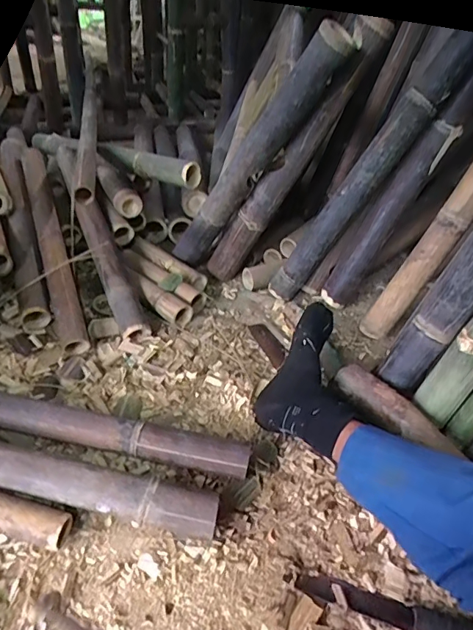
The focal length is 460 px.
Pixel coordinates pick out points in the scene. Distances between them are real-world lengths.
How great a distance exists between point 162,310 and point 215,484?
0.401 meters

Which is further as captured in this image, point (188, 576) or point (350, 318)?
point (350, 318)

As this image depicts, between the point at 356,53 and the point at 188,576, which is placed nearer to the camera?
the point at 188,576

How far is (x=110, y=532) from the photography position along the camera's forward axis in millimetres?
611

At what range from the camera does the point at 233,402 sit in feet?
2.607

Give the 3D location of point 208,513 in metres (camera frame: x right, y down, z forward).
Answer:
(-0.036, 0.256, 0.593)

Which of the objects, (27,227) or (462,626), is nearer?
(462,626)

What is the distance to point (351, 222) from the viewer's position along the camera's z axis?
0.973 meters

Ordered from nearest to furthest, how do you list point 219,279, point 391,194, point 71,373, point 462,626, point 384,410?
point 462,626
point 384,410
point 71,373
point 391,194
point 219,279

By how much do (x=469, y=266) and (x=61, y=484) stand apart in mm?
671

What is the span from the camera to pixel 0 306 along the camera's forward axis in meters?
0.962

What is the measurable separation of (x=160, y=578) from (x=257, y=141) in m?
0.751

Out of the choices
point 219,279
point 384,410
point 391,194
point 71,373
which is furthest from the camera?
point 219,279

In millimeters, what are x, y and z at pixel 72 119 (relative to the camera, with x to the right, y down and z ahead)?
(-673, -803, 1887)

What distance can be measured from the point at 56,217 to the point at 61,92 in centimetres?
104.8

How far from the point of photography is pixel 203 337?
0.936 metres

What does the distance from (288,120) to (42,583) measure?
32.19 inches

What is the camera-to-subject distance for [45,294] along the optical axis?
91.1cm

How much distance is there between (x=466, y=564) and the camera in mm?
494

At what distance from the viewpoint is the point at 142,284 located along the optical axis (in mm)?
1003

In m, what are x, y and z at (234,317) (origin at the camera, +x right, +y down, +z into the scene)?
(-0.004, 0.006, 1.016)

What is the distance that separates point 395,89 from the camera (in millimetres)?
1117

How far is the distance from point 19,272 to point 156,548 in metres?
0.628
